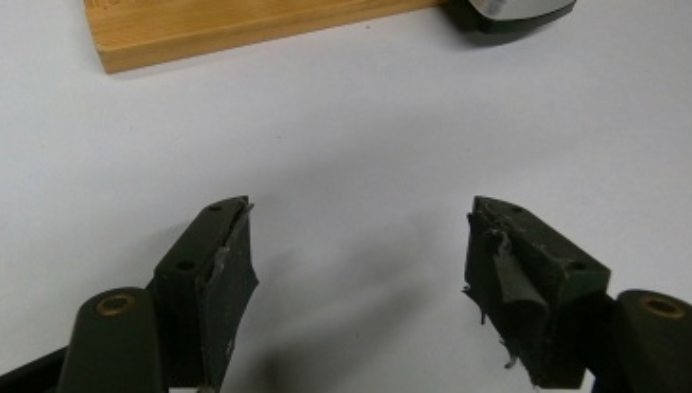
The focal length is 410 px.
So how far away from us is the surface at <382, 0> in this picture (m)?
About 0.163 m
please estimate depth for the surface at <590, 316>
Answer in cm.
About 6.9 cm
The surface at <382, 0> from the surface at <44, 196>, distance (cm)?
About 13.6 cm
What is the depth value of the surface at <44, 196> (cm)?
About 11.4 cm
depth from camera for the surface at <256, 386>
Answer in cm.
About 10.3 cm
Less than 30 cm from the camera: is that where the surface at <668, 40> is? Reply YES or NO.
YES
